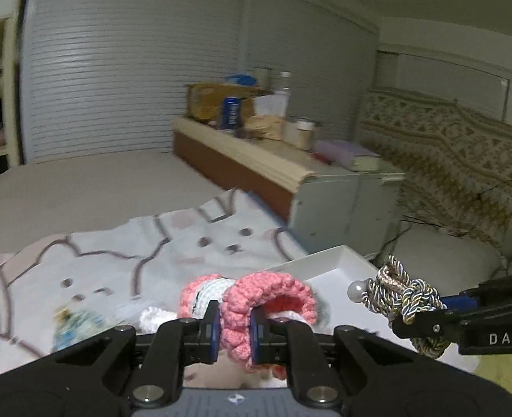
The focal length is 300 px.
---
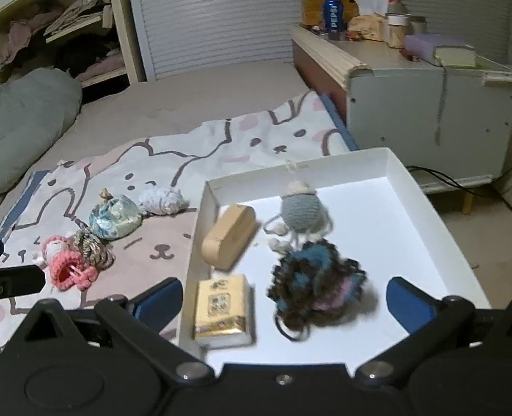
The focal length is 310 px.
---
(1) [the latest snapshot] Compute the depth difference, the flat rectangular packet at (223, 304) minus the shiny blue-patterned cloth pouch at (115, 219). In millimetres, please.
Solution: about -158 millimetres
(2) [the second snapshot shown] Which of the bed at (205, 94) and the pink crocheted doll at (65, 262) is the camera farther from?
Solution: the bed
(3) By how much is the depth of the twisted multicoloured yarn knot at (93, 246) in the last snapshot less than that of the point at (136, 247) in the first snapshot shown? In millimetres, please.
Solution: 114 millimetres
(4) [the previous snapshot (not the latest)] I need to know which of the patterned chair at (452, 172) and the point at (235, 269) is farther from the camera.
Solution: the patterned chair at (452, 172)
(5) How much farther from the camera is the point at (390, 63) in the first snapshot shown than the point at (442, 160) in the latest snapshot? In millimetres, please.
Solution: 1027 millimetres
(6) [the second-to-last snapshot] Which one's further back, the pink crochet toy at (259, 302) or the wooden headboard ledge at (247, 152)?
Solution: the wooden headboard ledge
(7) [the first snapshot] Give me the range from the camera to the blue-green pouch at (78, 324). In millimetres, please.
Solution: about 310 millimetres
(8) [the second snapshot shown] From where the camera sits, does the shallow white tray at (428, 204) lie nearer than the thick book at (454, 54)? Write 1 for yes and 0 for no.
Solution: 1
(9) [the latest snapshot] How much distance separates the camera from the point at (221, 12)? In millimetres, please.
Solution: about 1059 millimetres
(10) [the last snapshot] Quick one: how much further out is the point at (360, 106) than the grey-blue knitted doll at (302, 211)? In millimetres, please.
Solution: about 122 millimetres
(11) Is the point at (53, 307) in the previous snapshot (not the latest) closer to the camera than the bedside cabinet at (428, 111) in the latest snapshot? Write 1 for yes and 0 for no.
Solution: 1
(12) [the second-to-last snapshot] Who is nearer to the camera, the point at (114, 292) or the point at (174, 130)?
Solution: the point at (114, 292)
